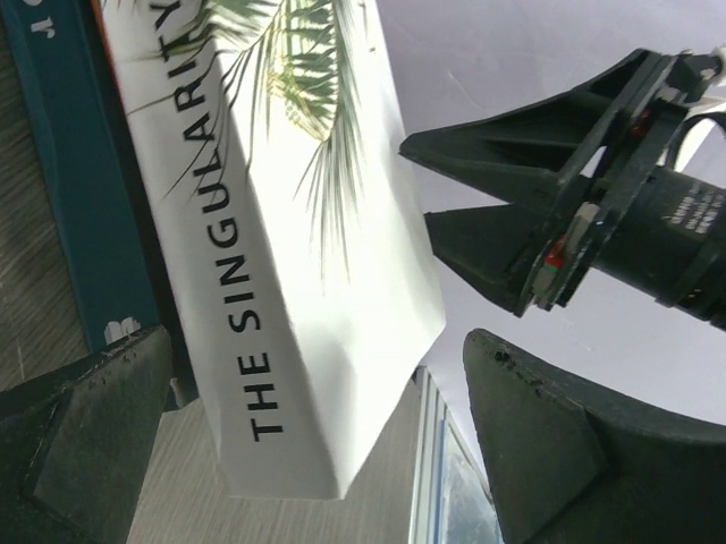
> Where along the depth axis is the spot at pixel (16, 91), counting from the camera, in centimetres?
It's about 18 centimetres away.
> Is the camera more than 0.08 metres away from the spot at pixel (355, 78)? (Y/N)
Y
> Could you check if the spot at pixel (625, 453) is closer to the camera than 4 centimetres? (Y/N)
N
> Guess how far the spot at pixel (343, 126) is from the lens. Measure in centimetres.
About 19 centimetres from the camera.
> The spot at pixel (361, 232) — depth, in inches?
It's 7 inches away.
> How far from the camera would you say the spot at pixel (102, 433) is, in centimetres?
10 centimetres.
